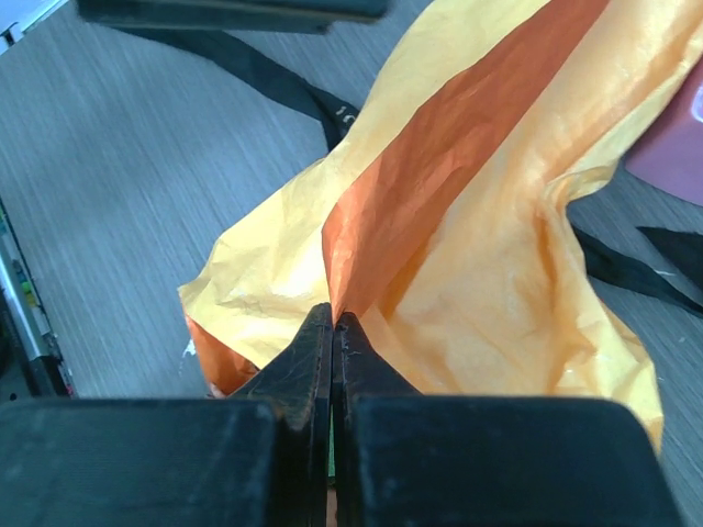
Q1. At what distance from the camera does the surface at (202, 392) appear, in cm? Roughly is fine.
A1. 33

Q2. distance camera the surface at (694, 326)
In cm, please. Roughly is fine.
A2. 26

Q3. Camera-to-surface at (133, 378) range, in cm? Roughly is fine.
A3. 34

